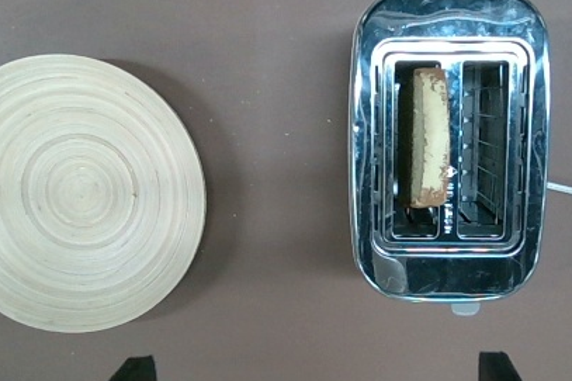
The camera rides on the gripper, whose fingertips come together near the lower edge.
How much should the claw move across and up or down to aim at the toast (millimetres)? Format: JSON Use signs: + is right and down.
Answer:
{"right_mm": 69, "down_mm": -53}
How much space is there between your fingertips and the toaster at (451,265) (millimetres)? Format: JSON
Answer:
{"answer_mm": 289}
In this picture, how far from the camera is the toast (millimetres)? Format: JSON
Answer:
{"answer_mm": 416}
